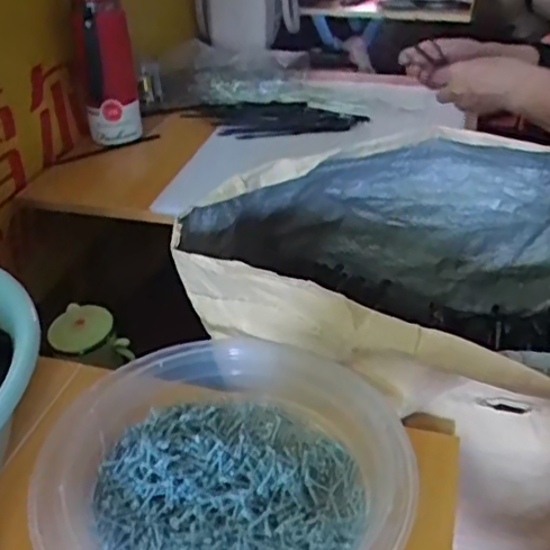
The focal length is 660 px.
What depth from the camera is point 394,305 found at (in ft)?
2.29

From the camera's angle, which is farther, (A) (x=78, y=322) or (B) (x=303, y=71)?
(B) (x=303, y=71)

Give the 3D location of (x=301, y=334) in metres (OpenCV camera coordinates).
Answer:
(0.019, 0.043, 0.476)

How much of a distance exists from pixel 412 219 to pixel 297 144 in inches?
15.23

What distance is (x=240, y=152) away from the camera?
976 millimetres

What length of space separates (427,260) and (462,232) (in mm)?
46

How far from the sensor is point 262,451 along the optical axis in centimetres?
43.2

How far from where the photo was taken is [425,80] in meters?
1.02

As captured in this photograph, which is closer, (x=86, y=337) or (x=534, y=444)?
(x=534, y=444)

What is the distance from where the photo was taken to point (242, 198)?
1.859ft

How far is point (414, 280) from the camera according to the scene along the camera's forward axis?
0.68 meters

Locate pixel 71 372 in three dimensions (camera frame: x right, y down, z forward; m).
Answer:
(-0.164, 0.079, 0.526)

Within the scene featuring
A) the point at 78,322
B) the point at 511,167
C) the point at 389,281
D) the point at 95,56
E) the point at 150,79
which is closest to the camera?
the point at 511,167

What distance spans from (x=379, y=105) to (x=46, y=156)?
0.52 metres

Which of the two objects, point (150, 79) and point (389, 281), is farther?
point (150, 79)

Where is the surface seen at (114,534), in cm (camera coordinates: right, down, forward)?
(-9.5, 15.3, 38.2)

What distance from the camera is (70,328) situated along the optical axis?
771 millimetres

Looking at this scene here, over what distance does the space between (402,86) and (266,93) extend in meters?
0.23

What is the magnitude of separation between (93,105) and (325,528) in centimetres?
75.6

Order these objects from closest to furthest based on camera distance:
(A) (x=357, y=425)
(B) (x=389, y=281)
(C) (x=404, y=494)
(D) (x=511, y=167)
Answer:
1. (C) (x=404, y=494)
2. (A) (x=357, y=425)
3. (D) (x=511, y=167)
4. (B) (x=389, y=281)

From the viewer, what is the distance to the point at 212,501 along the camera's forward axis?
39.5 cm

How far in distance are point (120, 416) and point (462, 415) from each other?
9.73 inches

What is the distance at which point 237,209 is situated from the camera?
1.884ft
